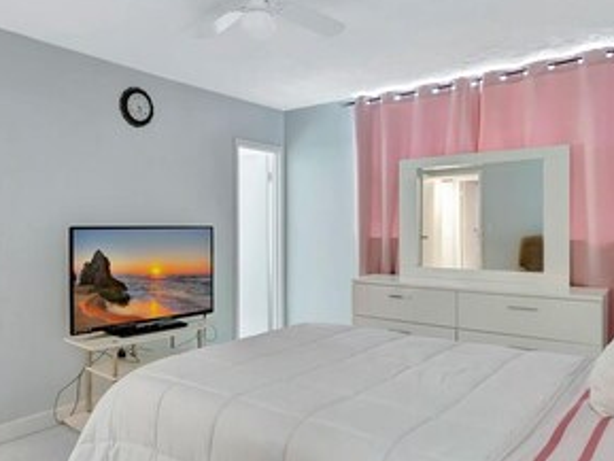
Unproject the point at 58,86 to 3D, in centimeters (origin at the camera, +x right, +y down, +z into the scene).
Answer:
(-160, -92, 306)

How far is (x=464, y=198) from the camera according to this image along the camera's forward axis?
150 inches

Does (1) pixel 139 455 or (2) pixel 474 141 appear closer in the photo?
(1) pixel 139 455

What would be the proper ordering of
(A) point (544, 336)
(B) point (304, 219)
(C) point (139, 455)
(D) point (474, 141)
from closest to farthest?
(C) point (139, 455) < (A) point (544, 336) < (D) point (474, 141) < (B) point (304, 219)

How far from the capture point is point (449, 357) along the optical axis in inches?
87.3

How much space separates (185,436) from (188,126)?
2.87 metres

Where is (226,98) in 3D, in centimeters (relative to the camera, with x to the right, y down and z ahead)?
(-73, -113, 433)

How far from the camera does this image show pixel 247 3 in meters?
2.21

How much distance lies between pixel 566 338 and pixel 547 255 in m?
0.54

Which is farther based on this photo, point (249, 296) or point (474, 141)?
point (249, 296)

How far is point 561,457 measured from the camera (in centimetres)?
132

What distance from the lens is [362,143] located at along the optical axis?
14.3ft

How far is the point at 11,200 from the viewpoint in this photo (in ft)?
9.31

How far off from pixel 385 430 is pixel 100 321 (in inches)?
91.7

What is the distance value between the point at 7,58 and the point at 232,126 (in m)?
1.93

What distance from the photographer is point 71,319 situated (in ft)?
10.00

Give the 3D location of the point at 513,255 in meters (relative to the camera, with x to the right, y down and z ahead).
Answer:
(1.33, 0.17, 3.58)

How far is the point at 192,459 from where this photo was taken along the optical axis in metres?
1.57

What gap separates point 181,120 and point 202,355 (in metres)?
2.36

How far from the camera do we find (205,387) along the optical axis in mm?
1728

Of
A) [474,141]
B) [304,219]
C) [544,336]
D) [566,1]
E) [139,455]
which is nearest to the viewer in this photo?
[139,455]

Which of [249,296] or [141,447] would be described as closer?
[141,447]

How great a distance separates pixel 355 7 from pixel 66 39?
5.65ft
